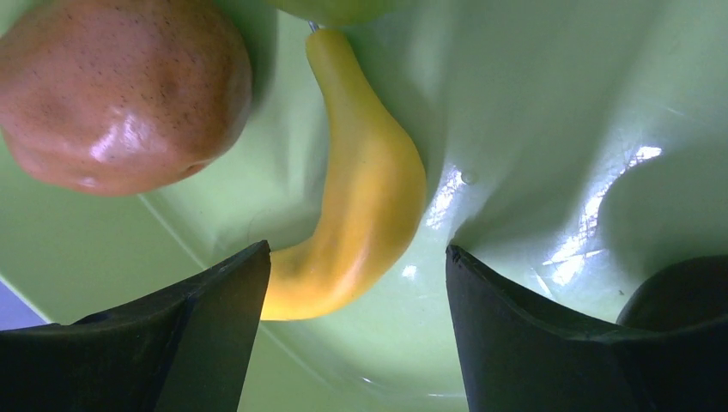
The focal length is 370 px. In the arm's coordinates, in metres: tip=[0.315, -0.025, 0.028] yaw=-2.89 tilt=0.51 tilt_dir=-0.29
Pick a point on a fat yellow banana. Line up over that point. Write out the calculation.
Fat yellow banana: at (327, 269)
Spot straight below the gripper: (356, 251)
Gap right in the image ≈ 0.000 m
Gap up in the image ≈ 0.009 m (as if seen from straight overhead; perspective puts the point's pixel below the landing spot)
Image right, in the arm's axes = (cos(yaw), sin(yaw)) = (cos(-2.89), sin(-2.89)) = (-0.969, -0.249)
Image up, in the arm's axes = (-sin(yaw), cos(yaw)) = (0.249, -0.969)
Move = gap right * image right + gap up * image up = 0.000 * (-0.969, -0.249) + 0.009 * (0.249, -0.969) = (0.002, -0.009) m
Target = tip + move = (0.315, -0.025) + (0.002, -0.009) = (0.317, -0.034) m
Length of the move = sqrt(0.002^2 + (-0.009)^2) = 0.009 m
Lined up before the move (within 0.02 m)? 0.009 < 0.02, so yes
